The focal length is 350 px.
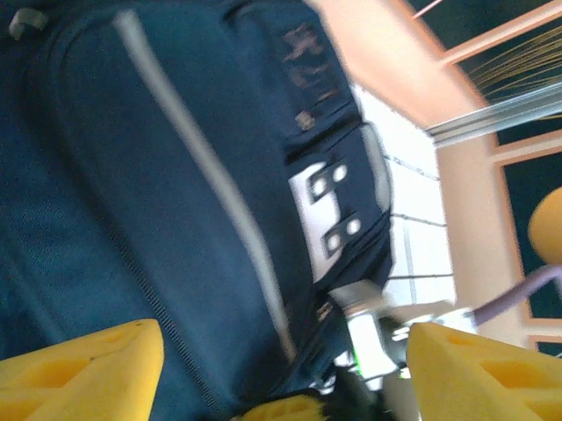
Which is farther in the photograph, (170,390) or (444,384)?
(170,390)

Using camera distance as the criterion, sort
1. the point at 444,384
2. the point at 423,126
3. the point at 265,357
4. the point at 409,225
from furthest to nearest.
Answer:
the point at 423,126 → the point at 409,225 → the point at 265,357 → the point at 444,384

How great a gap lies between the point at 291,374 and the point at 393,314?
0.344 ft

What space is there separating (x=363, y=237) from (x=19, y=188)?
1.071 feet

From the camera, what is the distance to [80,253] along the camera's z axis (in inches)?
6.32

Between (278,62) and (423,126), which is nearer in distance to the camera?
(278,62)

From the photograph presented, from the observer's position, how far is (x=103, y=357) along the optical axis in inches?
2.75

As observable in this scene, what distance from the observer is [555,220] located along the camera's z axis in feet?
2.141

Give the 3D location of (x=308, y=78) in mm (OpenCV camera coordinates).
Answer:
(31, -140, 361)

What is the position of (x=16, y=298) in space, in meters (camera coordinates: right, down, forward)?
(-0.114, 0.037, 0.148)

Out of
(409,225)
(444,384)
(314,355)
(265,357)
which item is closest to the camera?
(444,384)

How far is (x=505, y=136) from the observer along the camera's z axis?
2.377 ft

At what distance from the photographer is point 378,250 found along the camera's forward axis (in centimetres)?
42.5

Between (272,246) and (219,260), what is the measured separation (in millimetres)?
61

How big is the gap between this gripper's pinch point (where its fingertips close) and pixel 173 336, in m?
0.105

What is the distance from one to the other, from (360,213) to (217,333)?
0.249 metres

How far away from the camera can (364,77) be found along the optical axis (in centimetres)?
56.0

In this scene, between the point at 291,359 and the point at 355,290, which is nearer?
the point at 355,290

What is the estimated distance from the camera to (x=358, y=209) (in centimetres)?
39.3

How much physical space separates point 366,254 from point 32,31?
35.2cm

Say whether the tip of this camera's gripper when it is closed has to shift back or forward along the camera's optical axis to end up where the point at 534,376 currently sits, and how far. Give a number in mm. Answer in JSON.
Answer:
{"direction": "back", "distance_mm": 25}

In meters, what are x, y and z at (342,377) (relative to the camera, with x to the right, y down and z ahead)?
(0.040, 0.104, 0.218)

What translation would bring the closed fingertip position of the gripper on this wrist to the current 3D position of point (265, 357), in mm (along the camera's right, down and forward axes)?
(-10, 58, 126)

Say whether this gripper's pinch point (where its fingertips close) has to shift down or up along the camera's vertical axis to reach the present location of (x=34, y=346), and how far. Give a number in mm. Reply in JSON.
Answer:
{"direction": "down", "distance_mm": 26}

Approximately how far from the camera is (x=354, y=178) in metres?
0.389

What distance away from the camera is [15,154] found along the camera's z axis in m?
0.153

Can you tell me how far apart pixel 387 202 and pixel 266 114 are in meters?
0.231
